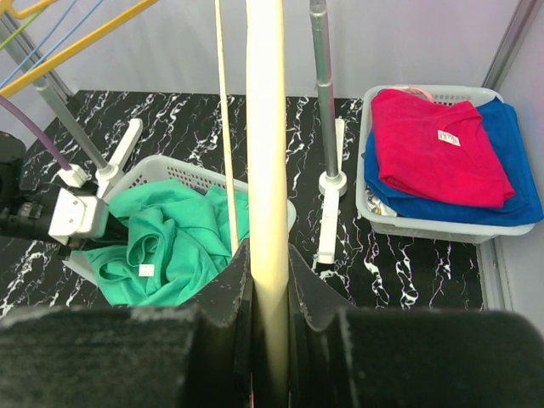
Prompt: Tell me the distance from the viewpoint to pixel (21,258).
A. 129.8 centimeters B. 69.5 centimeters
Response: B. 69.5 centimeters

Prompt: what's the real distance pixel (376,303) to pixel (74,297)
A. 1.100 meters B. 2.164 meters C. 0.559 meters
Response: C. 0.559 meters

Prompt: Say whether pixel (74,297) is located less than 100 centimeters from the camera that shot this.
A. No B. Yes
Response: B. Yes

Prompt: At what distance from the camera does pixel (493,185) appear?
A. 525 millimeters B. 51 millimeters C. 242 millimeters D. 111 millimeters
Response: A. 525 millimeters

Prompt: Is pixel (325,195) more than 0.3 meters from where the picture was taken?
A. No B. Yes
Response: B. Yes

